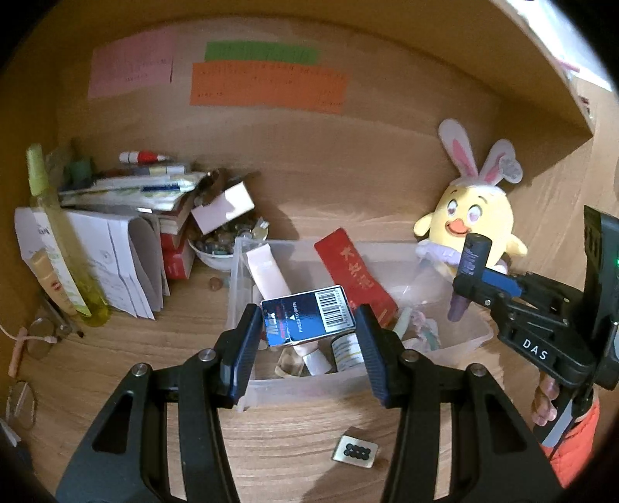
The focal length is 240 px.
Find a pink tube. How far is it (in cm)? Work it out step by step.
Position in the image: (269, 274)
Endpoints: (254, 280), (279, 268)
Apparent size = sqrt((279 - 254)^2 + (280 - 268)^2) = 28 px
Real size: about 2.9 cm
Distance from the camera = focal length * real size / apparent size = 240 * 2.9 / 28 = 24.9 cm
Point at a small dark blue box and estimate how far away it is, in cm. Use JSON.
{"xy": [308, 319], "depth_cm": 11.8}
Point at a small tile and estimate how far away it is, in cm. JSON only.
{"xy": [355, 451], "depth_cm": 14.3}
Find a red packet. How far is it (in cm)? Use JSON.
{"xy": [358, 278], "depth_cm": 26.6}
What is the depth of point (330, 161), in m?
0.335
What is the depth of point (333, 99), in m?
0.278
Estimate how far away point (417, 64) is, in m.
0.250
